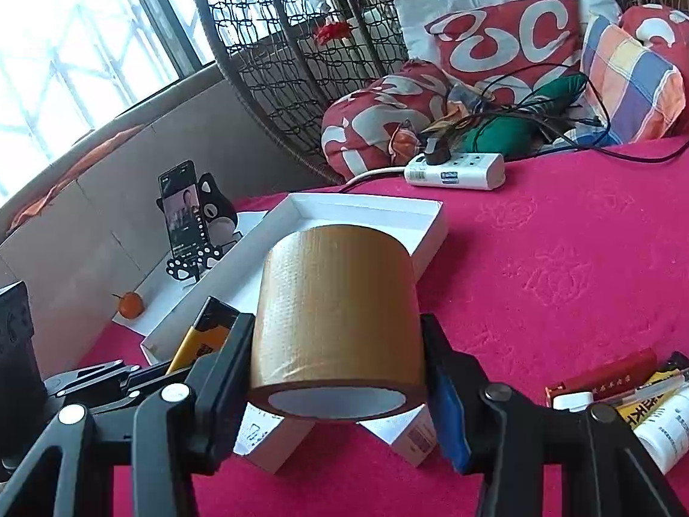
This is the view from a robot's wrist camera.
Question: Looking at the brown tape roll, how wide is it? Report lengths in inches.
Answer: 1.8 inches

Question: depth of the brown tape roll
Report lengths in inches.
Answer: 3.3 inches

